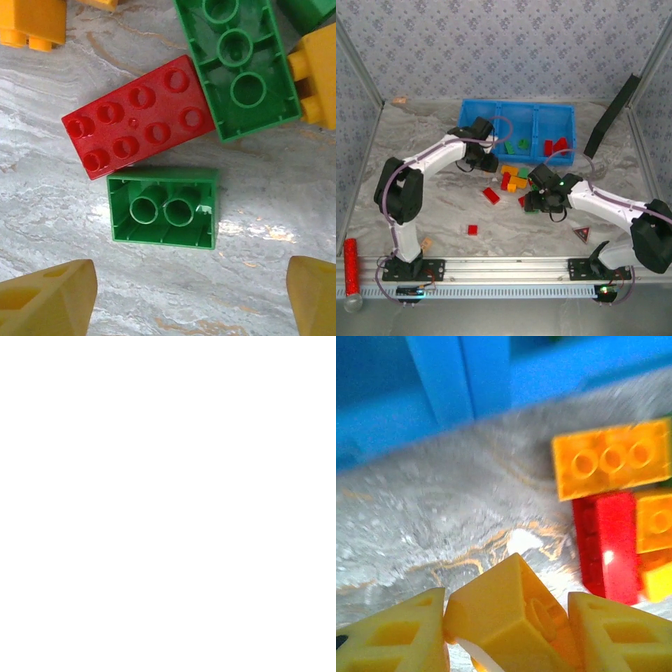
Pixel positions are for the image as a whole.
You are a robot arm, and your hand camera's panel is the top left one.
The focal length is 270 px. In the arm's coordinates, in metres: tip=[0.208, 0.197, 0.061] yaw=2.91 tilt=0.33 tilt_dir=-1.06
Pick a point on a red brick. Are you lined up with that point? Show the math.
Red brick: at (139, 125)
Going straight down, the gripper lands at: (206, 235)
Gap right in the picture ≈ -0.028 m
Gap up in the picture ≈ 0.049 m
Picture right, in the arm's axes = (cos(yaw), sin(yaw)) = (cos(2.91), sin(2.91)) = (-0.973, 0.230)
Picture up, in the arm's axes = (-sin(yaw), cos(yaw)) = (-0.230, -0.973)
Move = gap right × picture right + gap up × picture up = -0.028 × (-0.973, 0.230) + 0.049 × (-0.230, -0.973) = (0.016, -0.054) m
New position = tip + move = (0.208, 0.197) + (0.016, -0.054) = (0.224, 0.143) m
Length of the move = √(0.016² + (-0.054)²) = 0.056 m
Lined up (within 0.02 m)? 0.056 ≥ 0.02, so no
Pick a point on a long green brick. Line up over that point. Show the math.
Long green brick: at (241, 65)
Going straight down, the gripper lands at: (206, 235)
Gap right in the picture ≈ 0.013 m
Gap up in the picture ≈ 0.070 m
Picture right, in the arm's axes = (cos(yaw), sin(yaw)) = (cos(2.91), sin(2.91)) = (-0.973, 0.230)
Picture up, in the arm's axes = (-sin(yaw), cos(yaw)) = (-0.230, -0.973)
Move = gap right × picture right + gap up × picture up = 0.013 × (-0.973, 0.230) + 0.070 × (-0.230, -0.973) = (-0.029, -0.065) m
New position = tip + move = (0.208, 0.197) + (-0.029, -0.065) = (0.179, 0.132) m
Length of the move = √((-0.029)² + (-0.065)²) = 0.071 m
Lined up before moving (within 0.02 m)? 0.071 ≥ 0.02, so no
